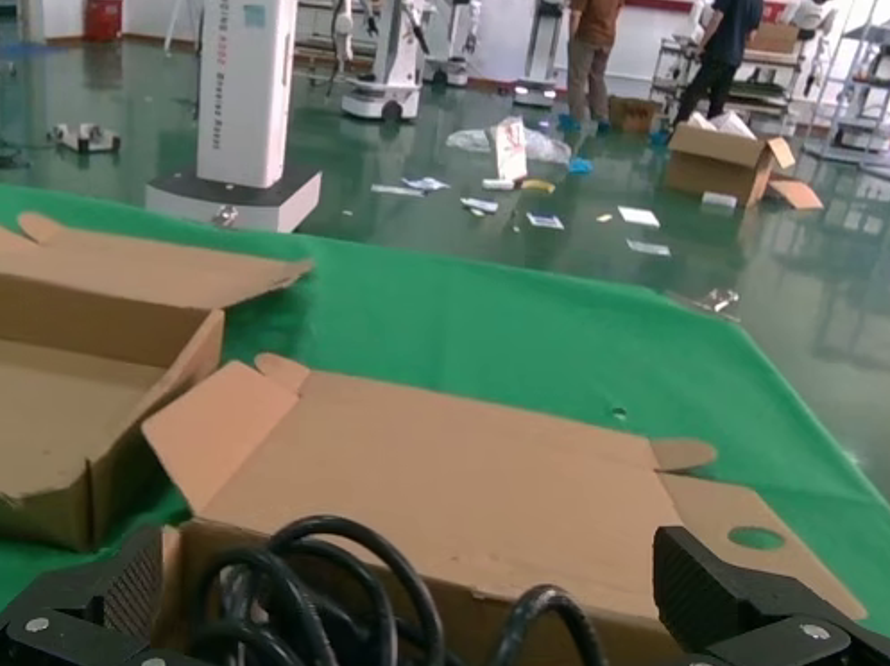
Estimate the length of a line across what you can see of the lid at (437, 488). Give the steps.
Actual span ≈ 34.0 cm
Edges: (146, 433), (819, 562)
Apparent span = sqrt((819 - 146)^2 + (562 - 433)^2) = 685 px
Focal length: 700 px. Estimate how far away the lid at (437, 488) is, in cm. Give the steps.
Depth = focal length * actual span / apparent span = 700 * 34.0 / 685 = 34.7 cm
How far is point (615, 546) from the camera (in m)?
0.33
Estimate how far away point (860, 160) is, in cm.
559.6
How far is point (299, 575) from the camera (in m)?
0.28
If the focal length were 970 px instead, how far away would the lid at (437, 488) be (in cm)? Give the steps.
Depth = focal length * actual span / apparent span = 970 * 34.0 / 685 = 48.1 cm
